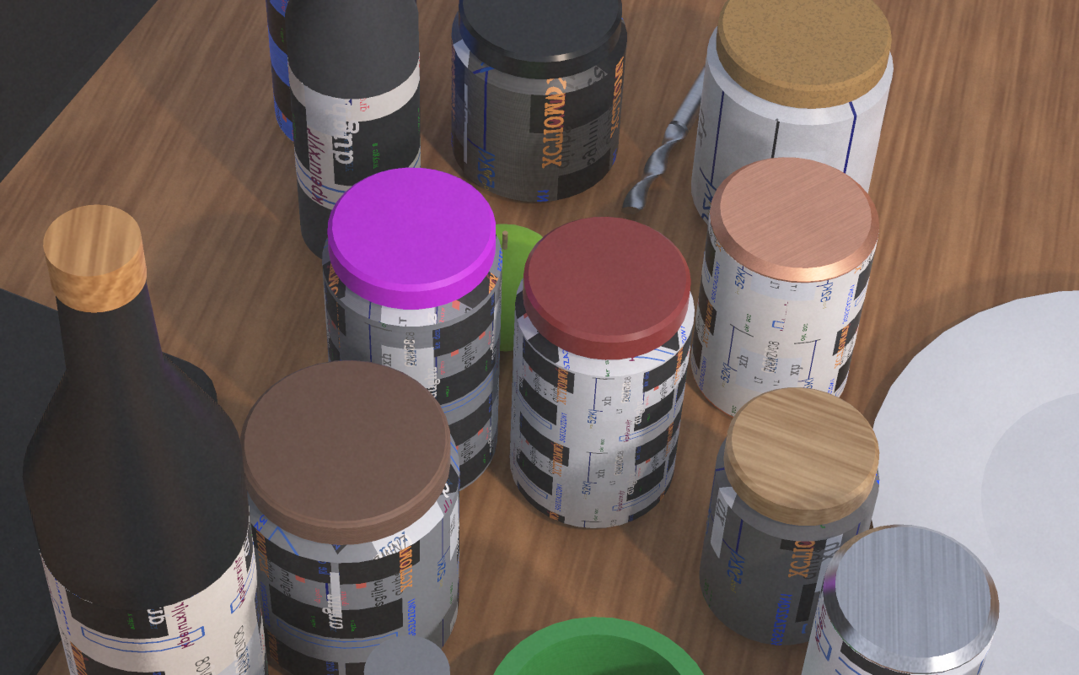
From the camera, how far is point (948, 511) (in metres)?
0.990

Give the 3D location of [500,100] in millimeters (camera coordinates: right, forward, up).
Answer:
(-19, 1060, 113)

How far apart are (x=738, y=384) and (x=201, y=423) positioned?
0.326 m

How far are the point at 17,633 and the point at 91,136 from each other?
30.4 cm

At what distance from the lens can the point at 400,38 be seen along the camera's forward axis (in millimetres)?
984

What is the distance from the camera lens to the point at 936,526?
0.983 meters

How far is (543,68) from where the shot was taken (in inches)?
41.08

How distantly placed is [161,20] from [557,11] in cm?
25.1

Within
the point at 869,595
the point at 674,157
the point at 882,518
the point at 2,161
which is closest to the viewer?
the point at 869,595

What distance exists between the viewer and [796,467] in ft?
2.906

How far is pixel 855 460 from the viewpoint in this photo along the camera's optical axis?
889mm

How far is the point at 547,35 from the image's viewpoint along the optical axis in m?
1.049

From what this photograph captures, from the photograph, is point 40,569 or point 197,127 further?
point 197,127

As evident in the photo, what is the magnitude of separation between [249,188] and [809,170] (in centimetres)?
29.7

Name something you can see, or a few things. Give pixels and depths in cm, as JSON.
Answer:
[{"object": "jar", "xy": [537, 94], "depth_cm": 105.2}]

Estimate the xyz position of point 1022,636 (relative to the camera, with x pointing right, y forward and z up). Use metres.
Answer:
(0.207, 0.948, -0.128)

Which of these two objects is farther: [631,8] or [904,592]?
[631,8]

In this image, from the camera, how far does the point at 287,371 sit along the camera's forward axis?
41.01 inches
